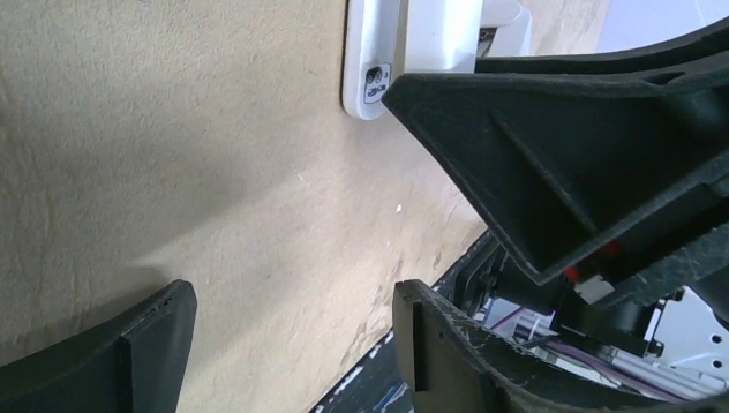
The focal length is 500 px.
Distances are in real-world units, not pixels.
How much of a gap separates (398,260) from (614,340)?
0.227 m

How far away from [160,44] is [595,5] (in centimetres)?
58.3

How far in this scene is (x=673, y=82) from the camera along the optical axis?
0.129 meters

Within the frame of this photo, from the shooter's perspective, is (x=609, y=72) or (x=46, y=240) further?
(x=609, y=72)

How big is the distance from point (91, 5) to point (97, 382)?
3.02 inches

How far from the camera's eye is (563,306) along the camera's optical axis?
45.8 centimetres

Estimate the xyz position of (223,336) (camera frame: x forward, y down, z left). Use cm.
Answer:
(17.9, 4.8, 5.2)

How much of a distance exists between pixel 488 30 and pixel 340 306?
0.164 meters

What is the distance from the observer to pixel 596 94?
0.460 ft

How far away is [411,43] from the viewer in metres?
0.168

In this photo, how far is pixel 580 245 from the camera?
151mm

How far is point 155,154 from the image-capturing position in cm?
12.7

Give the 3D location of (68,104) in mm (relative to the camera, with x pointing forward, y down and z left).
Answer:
(103, -22, 65)

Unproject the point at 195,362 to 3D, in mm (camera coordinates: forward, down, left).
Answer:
(169, 55, 60)

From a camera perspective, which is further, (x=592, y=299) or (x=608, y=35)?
(x=608, y=35)

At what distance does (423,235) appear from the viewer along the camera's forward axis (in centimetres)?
33.1

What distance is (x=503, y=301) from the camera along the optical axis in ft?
1.674

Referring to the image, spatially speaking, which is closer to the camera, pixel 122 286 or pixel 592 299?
pixel 122 286

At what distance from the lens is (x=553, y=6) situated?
423 mm

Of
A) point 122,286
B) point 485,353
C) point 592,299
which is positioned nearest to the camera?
point 485,353

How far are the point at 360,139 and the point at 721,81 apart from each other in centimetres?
12.8

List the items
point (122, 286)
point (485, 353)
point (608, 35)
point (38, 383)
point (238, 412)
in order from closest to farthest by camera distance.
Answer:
point (38, 383), point (485, 353), point (122, 286), point (238, 412), point (608, 35)
